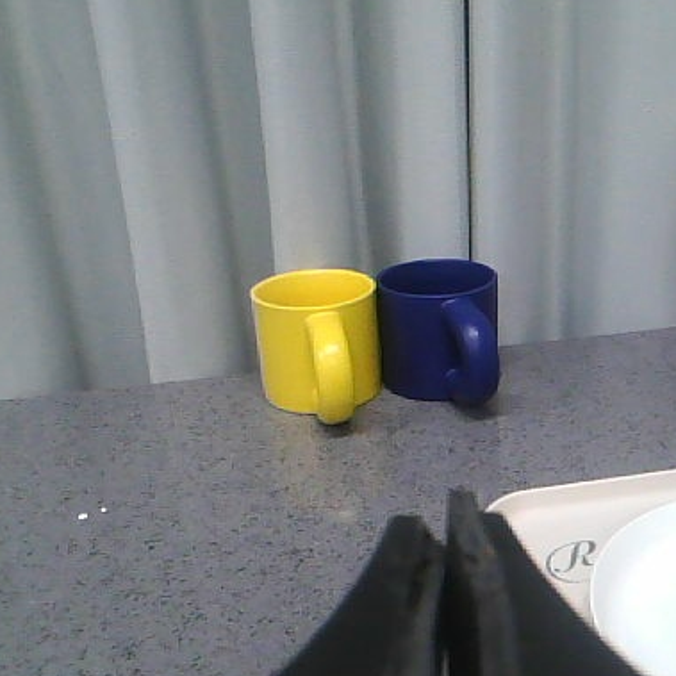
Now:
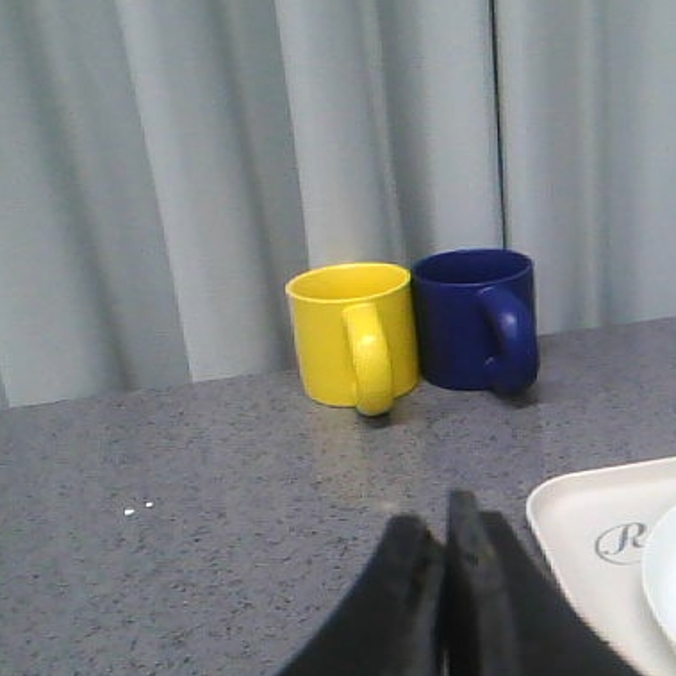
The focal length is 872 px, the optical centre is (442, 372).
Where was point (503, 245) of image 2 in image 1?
[469, 256]
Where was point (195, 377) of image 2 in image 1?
[155, 379]
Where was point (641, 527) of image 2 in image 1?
[591, 544]
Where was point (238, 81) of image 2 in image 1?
[206, 83]
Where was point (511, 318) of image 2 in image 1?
[473, 330]
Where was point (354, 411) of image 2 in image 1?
[314, 418]
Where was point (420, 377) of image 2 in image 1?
[381, 386]
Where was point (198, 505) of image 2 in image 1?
[154, 512]
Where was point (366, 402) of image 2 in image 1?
[327, 410]
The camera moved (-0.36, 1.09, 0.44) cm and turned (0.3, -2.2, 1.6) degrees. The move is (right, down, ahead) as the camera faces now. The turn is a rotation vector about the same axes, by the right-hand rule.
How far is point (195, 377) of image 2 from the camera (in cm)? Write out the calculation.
In image 1: (155, 379)
Lens distortion: small
Corrected for the turn = (155, 379) rotated by (-0.3, 2.2, -1.6) degrees = (192, 391)
Shift in y = 391 - 377 = 14 px
Pixels from centre = 391 - 372 = 19 px
Depth = (focal length * move down - pixels from centre * move ahead) / shift = (872 * 1.09 - 19 * 0.44) / 14 = (950.48 - 8.36) / 14 = 942.12 / 14 = 67.3 cm
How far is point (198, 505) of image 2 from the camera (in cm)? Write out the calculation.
In image 1: (154, 512)
Lens distortion: small
Corrected for the turn = (154, 512) rotated by (-0.3, 2.2, -1.6) degrees = (194, 522)
Shift in y = 522 - 505 = 17 px
Pixels from centre = 522 - 372 = 150 px
Depth = (focal length * move down - pixels from centre * move ahead) / shift = (872 * 1.09 - 150 * 0.44) / 17 = (950.48 - 66) / 17 = 884.48 / 17 = 52.0 cm
